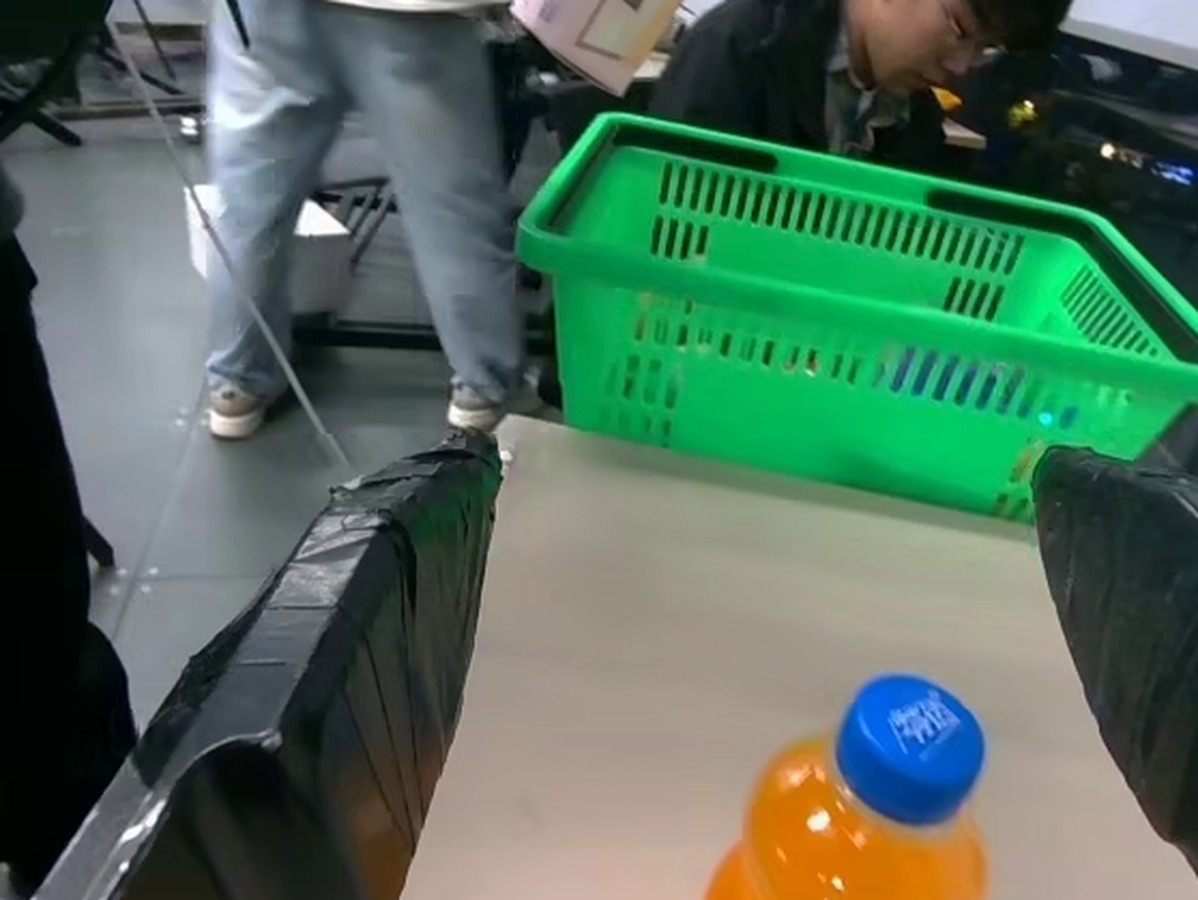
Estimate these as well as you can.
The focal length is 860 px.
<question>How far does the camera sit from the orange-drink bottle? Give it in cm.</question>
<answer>18.1 centimeters.</answer>
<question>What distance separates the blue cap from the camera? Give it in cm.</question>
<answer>Its depth is about 17.5 centimeters.</answer>
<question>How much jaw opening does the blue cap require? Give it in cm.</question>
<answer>I'd put it at 2.9 centimeters.</answer>
